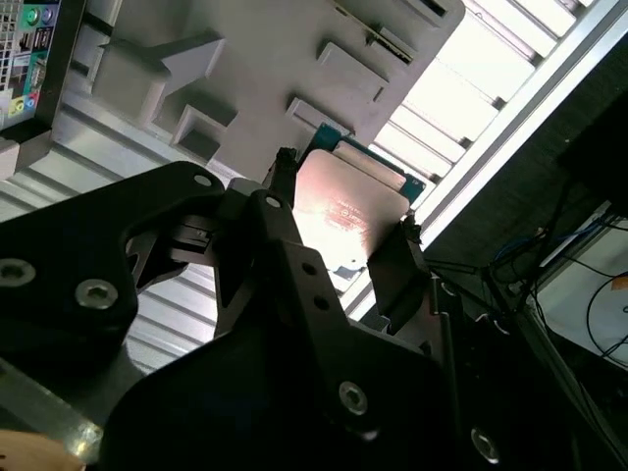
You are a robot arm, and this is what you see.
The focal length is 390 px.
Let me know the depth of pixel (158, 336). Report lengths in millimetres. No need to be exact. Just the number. 472
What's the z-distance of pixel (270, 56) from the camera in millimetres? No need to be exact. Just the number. 300
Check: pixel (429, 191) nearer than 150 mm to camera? no
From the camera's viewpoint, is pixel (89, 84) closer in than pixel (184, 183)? no
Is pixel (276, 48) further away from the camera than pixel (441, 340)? yes
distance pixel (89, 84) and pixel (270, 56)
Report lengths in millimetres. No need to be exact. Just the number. 156
